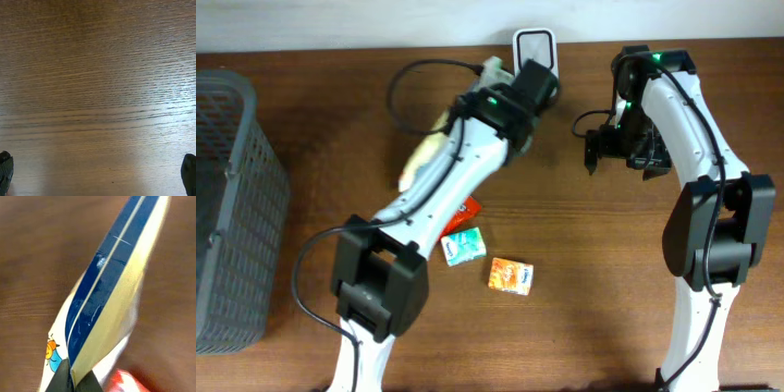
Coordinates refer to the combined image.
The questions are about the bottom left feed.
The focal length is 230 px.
Depth-wise, which is further back, the point at (165, 262) or the point at (7, 238)? Use a full sentence.
Given the point at (165, 262) and the point at (7, 238), the farther one from the lens is the point at (7, 238).
Distance of the point at (31, 251) from the lens? Answer in centimeters. Use a full sentence.
The distance between the lens and the point at (31, 251) is 36.2 cm.
Work out which of the point at (145, 379) and the point at (42, 329) is closer to the camera. Use a full sentence.
Of the point at (145, 379) and the point at (42, 329), the camera is closer to the point at (145, 379).
At what distance from the camera does the point at (124, 196) appear? Answer in centimeters. Use a full sentence.
The point at (124, 196) appears at a camera distance of 28.6 cm.
If I drew a straight line from the point at (145, 379) to the point at (42, 329), how long would it be? Answer in centimeters. Use a full sentence.
The point at (145, 379) and the point at (42, 329) are 16.1 cm apart.
From the camera's point of view, is the point at (147, 323) more than 10 cm away? (yes/no)
yes
